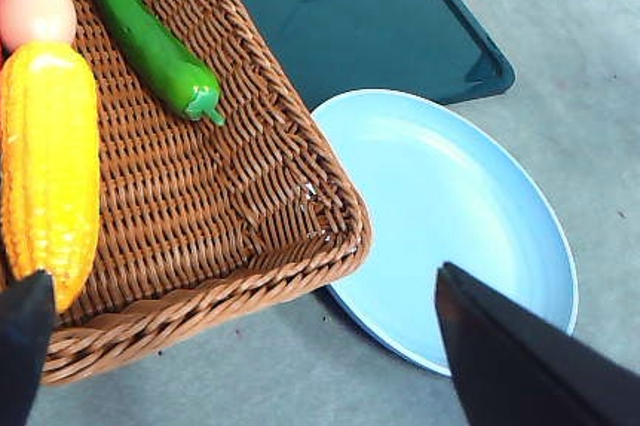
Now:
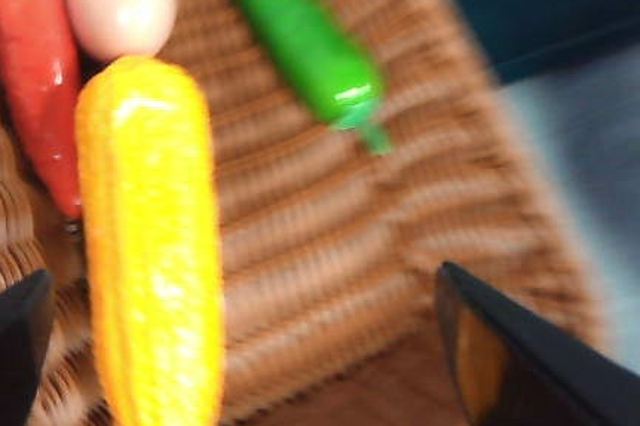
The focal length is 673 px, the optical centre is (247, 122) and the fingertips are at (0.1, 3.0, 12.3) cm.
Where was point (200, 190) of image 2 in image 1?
[89, 119]
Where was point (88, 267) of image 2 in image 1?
[2, 167]
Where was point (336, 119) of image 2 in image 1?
[187, 105]
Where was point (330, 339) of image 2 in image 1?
[183, 262]
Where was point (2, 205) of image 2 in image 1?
out of view
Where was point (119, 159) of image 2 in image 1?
[32, 91]
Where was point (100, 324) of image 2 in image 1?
[10, 196]
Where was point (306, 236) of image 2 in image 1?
[166, 194]
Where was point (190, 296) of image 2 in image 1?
[79, 181]
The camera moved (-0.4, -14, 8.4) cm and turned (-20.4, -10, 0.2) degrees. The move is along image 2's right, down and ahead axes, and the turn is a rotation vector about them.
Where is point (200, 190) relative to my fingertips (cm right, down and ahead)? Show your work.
Match in image 1: (89, 119)
Lens distortion: small
Corrected for the turn = (89, 119) rotated by (20.4, 10, -0.2) degrees = (204, -129)
Parallax in y = -129 - 190 = -319 px
Pixels from centre = -129 - 122 = -251 px
Depth = (focal length * move down - pixels from centre * move ahead) / parallax = (673 * (-14) - (-251) * 8.4) / (-319) = (-9422 - (-2108.4)) / (-319) = -7313.6 / (-319) = 22.9 cm
Right of the camera = (x - centre x) * depth / focal length = (200 - 247) * 22.9 / 673 = -1.6 cm
Down from the camera = (y - centre y) * depth / focal length = (190 - 122) * 22.9 / 673 = 2.3 cm
From the fingertips = (right, down, depth) - fingertips = (-1.6, 2.3, 22.9) - (0.1, 3.0, 12.3) = (-1.7, -0.7, 10.6) cm
Between the fingers? no
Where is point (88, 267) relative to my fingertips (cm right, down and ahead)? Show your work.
Match in image 1: (2, 167)
Lens distortion: small
Corrected for the turn = (2, 167) rotated by (20.4, 10, -0.2) degrees = (122, -75)
Parallax in y = -75 - 267 = -342 px
Pixels from centre = -75 - 122 = -197 px
Depth = (focal length * move down - pixels from centre * move ahead) / parallax = (673 * (-14) - (-197) * 8.4) / (-342) = (-9422 - (-1654.8)) / (-342) = -7767.2 / (-342) = 22.7 cm
Right of the camera = (x - centre x) * depth / focal length = (88 - 247) * 22.7 / 673 = -5.4 cm
Down from the camera = (y - centre y) * depth / focal length = (267 - 122) * 22.7 / 673 = 4.9 cm
From the fingertips = (right, down, depth) - fingertips = (-5.4, 4.9, 22.7) - (0.1, 3.0, 12.3) = (-5.5, 1.9, 10.4) cm
Between the fingers? no
